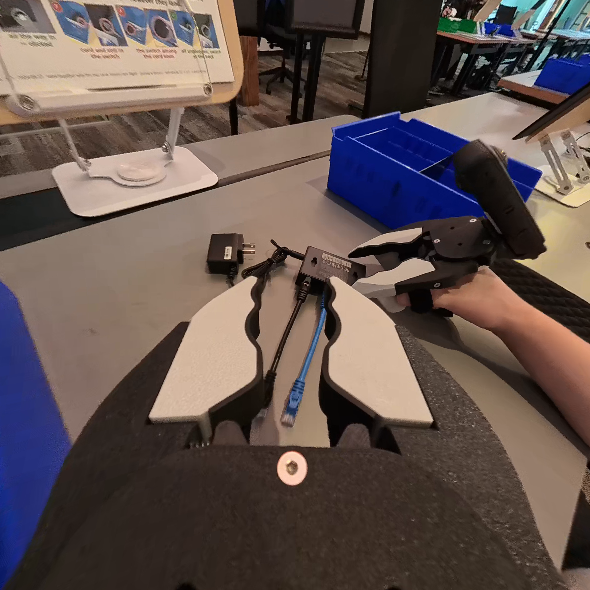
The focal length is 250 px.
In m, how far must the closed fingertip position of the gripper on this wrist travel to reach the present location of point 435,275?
0.163

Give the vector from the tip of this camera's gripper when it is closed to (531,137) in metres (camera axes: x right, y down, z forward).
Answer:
(0.579, -0.377, 0.460)

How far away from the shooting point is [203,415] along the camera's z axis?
6.2 centimetres

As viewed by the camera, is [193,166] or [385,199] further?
[193,166]

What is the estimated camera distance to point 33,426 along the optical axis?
0.178 meters

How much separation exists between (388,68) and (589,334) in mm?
1199

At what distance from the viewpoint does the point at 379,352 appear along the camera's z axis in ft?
0.269

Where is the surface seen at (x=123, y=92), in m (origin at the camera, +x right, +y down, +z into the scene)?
(-0.191, -0.226, 0.276)

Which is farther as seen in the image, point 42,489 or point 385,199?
point 385,199

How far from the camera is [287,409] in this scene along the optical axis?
0.224 m

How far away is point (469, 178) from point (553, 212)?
55.3cm

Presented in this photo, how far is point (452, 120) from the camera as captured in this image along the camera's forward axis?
961 mm

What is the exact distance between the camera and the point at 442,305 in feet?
0.868

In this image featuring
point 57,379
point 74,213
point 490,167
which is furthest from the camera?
point 74,213

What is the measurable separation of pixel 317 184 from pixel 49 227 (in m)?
0.425

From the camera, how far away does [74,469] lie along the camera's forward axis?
0.052m

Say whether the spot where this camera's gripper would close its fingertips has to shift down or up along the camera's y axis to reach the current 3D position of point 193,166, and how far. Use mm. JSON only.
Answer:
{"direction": "up", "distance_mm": 235}

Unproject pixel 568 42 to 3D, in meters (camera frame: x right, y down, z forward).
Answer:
(4.806, -4.429, 4.343)

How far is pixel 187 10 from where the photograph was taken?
0.295 m

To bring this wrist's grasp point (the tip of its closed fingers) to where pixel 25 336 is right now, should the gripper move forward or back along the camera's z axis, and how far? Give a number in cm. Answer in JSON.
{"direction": "forward", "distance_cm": 9.1}

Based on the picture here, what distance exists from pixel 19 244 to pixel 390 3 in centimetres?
134.6

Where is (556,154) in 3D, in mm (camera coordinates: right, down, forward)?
(678, -364, 642)

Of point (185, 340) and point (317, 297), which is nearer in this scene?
point (185, 340)

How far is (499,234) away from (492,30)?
216.62 inches

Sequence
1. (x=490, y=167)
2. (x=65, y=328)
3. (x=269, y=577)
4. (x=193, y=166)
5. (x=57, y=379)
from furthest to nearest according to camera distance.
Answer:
(x=193, y=166), (x=65, y=328), (x=57, y=379), (x=490, y=167), (x=269, y=577)

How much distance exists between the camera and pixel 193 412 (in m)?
0.063

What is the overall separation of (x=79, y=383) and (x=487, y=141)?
1219mm
